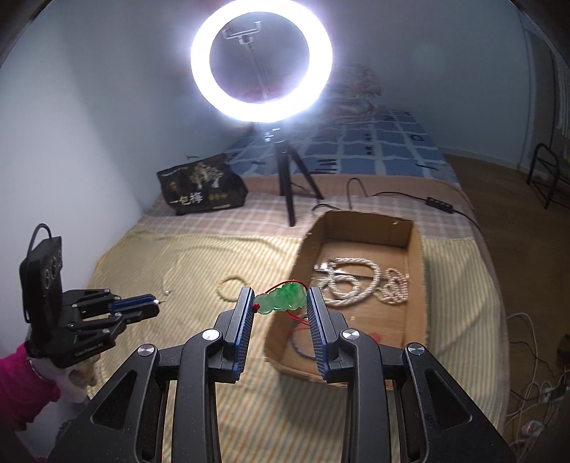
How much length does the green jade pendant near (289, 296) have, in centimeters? 2.9 cm
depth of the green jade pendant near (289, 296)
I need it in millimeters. 122 mm
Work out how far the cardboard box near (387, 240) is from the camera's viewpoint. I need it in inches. 13.9 in
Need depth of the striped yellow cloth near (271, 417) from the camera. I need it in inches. 8.1 in
